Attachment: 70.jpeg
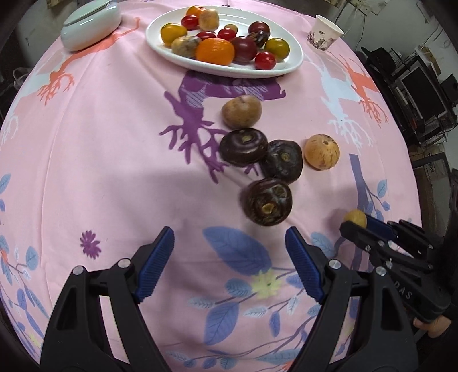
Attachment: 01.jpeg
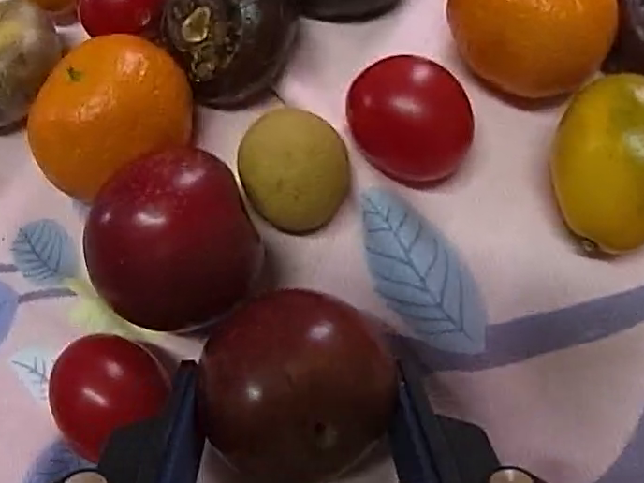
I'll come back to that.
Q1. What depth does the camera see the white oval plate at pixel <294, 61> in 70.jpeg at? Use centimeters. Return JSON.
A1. {"answer_cm": 21.1}

